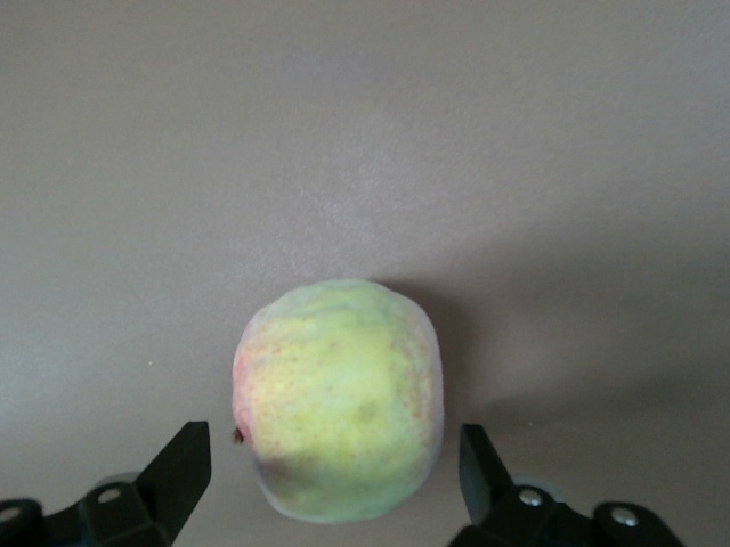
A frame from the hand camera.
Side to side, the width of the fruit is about 6 centimeters.
